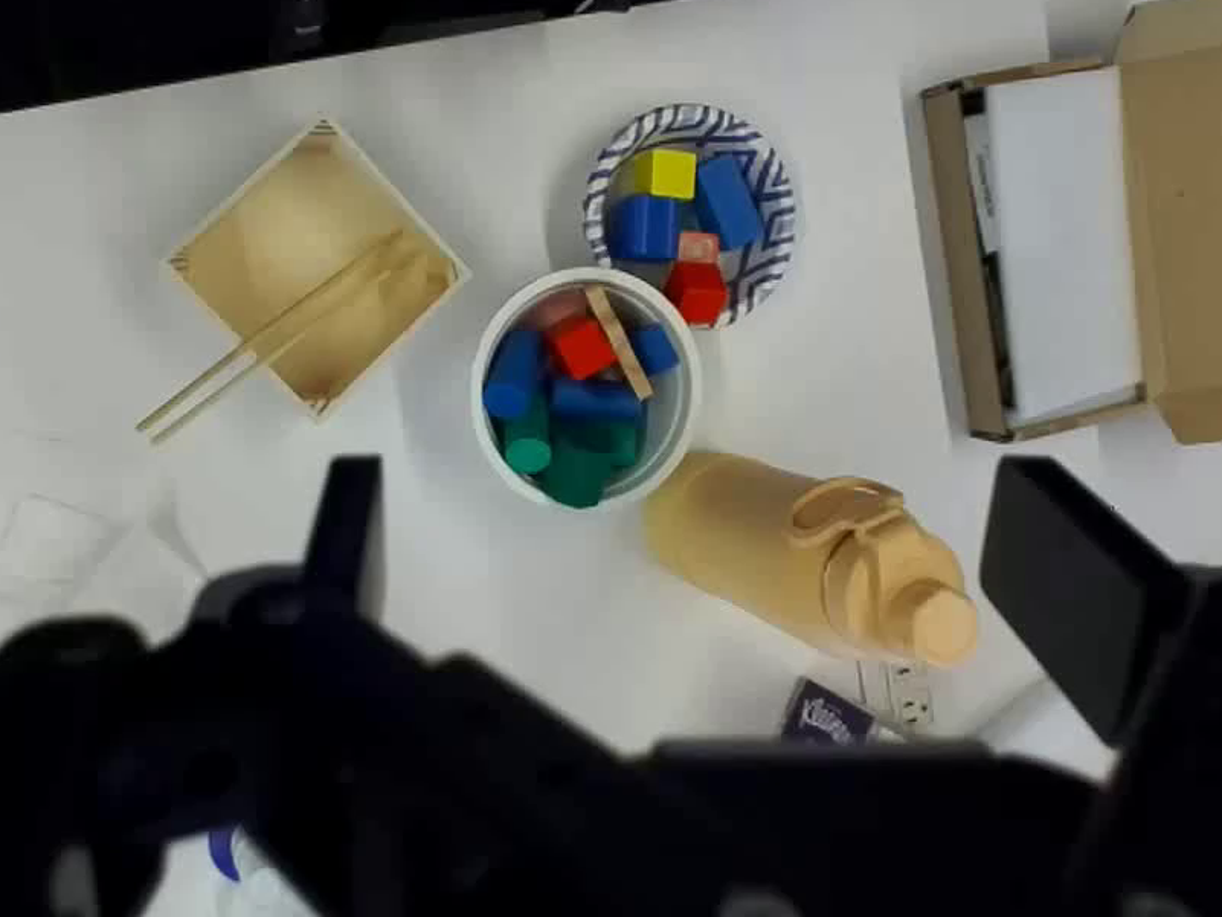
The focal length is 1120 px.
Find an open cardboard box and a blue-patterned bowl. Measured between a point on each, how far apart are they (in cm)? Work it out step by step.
Open cardboard box: pixel (1059, 247), depth ≈ 79.9 cm
Blue-patterned bowl: pixel (771, 199), depth ≈ 76.3 cm
Difference in the image plane ≈ 21.7 cm
Depth difference = 79.9 − 76.3 = 3.6 cm
Straight-line distance = √(difference in the image plane² + depth difference²) = √(21.7² + 3.6²) = 22.0 cm
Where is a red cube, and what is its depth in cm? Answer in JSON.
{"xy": [583, 348], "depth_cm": 68.8}
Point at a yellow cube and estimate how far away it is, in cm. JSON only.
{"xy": [665, 173], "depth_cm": 73.4}
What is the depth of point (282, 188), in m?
0.704
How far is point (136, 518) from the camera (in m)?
0.692
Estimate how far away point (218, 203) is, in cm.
69.7
